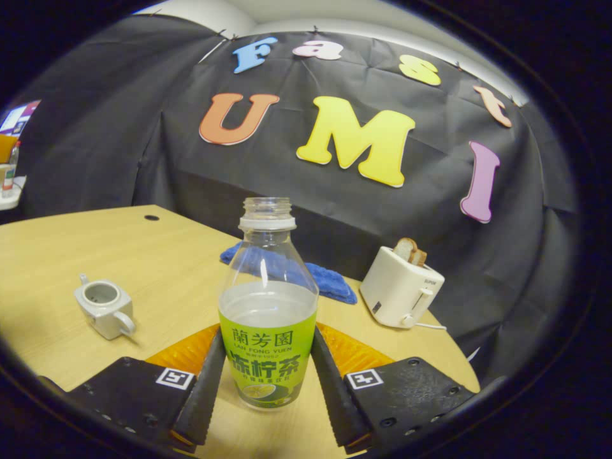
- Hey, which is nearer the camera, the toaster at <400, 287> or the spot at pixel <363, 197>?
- The toaster at <400, 287>
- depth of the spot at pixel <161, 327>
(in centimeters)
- 19.2 centimeters
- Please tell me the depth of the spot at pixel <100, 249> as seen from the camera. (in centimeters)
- 27.4 centimeters
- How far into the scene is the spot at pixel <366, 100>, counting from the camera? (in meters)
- 0.582 meters
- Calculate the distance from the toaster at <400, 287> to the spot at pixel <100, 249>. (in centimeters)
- 66.4 centimeters
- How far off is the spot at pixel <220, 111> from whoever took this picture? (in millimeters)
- 700 millimeters
